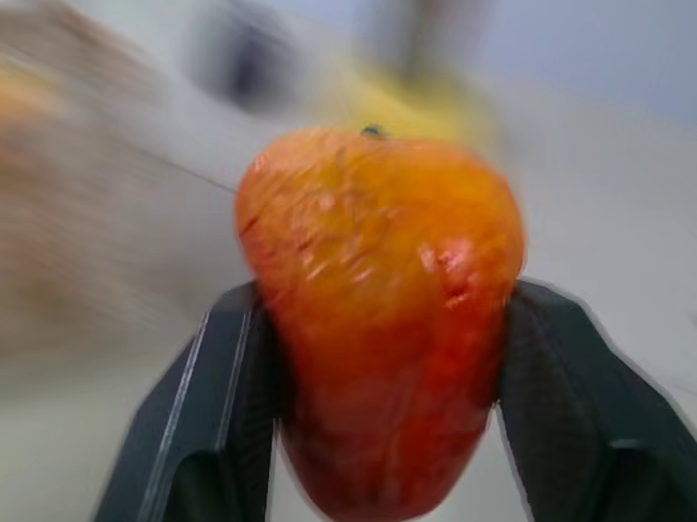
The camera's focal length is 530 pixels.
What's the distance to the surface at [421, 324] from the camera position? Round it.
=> 8 cm
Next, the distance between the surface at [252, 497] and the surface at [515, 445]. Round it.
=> 4 cm
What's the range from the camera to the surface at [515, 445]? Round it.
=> 8 cm
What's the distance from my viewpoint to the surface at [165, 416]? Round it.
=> 6 cm
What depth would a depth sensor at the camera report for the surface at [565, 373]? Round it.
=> 7 cm
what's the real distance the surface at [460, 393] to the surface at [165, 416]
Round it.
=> 4 cm
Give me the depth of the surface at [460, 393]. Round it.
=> 8 cm
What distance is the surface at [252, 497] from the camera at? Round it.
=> 6 cm
